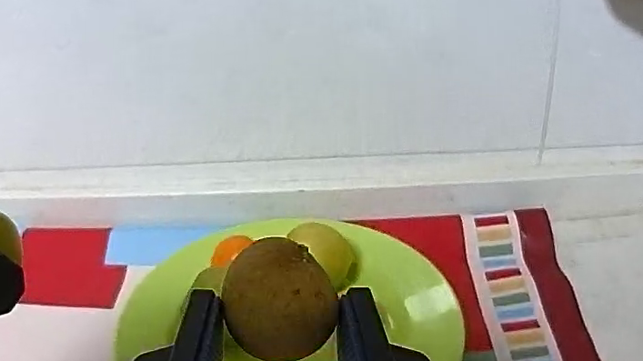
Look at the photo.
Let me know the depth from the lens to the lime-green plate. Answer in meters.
Approx. 0.349 m
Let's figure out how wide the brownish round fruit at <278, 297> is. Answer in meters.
Approx. 0.024 m
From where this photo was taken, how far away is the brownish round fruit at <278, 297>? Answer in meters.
Approx. 0.111 m
